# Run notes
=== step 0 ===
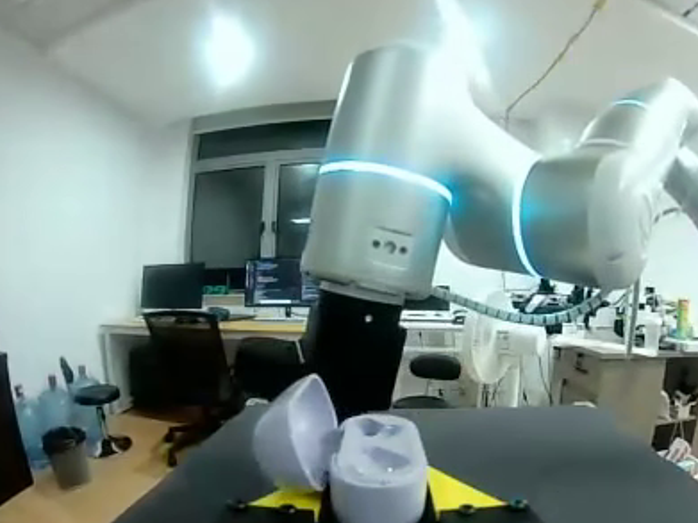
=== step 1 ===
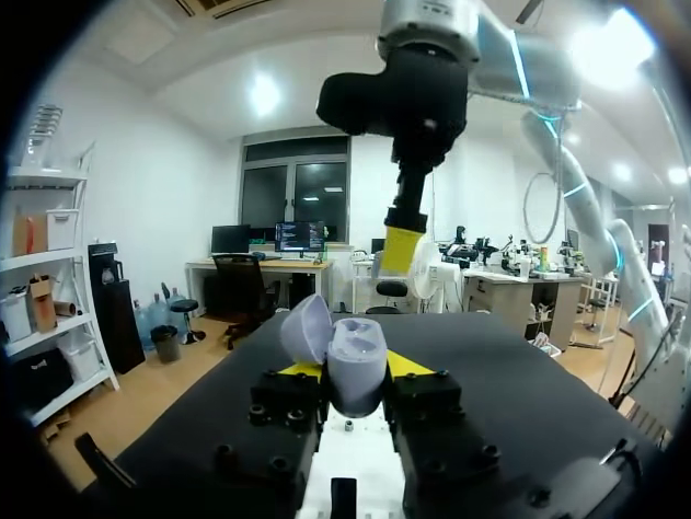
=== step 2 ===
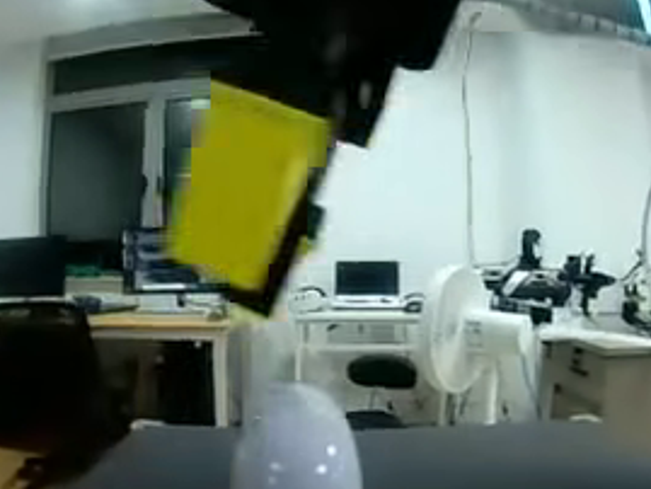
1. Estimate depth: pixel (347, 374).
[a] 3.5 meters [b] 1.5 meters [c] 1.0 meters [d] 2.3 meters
d
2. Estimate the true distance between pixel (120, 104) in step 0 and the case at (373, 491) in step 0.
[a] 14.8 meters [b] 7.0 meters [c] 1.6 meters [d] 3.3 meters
d
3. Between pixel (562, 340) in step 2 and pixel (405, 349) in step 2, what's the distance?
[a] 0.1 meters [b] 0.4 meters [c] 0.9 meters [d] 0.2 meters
c
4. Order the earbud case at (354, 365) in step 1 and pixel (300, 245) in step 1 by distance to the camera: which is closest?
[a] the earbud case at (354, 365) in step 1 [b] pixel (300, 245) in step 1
a
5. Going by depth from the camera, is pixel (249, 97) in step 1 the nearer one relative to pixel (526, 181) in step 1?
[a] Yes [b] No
a
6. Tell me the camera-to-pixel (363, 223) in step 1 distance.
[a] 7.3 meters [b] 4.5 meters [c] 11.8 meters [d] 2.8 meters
d
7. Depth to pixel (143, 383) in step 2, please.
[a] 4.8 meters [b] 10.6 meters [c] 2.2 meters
c
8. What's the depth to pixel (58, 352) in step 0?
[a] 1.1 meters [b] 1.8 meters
b
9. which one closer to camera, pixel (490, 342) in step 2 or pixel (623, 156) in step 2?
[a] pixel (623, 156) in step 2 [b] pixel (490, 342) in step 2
b
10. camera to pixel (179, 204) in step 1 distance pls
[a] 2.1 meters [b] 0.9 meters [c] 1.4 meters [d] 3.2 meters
a
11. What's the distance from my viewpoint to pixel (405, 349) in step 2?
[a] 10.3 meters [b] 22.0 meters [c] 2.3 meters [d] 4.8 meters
c
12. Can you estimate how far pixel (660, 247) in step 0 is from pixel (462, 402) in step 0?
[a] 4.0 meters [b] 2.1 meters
b
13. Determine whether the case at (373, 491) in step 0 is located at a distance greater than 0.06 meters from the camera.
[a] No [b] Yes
b
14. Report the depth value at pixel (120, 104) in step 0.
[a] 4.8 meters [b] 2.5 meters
b
